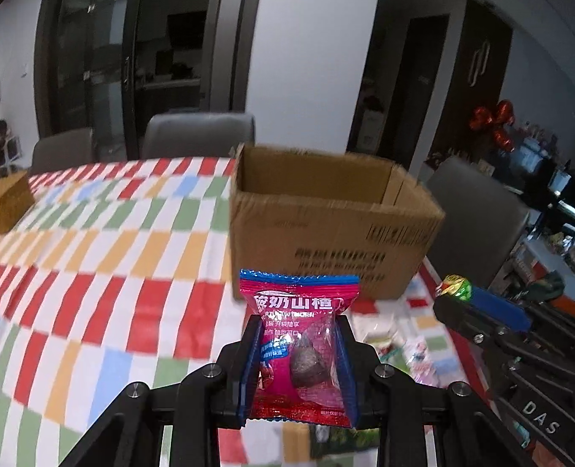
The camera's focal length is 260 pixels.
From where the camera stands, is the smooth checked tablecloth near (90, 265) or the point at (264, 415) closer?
The point at (264, 415) sits closer.

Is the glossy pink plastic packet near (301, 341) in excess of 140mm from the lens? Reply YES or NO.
NO.

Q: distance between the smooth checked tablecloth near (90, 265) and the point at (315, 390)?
It's about 398mm.

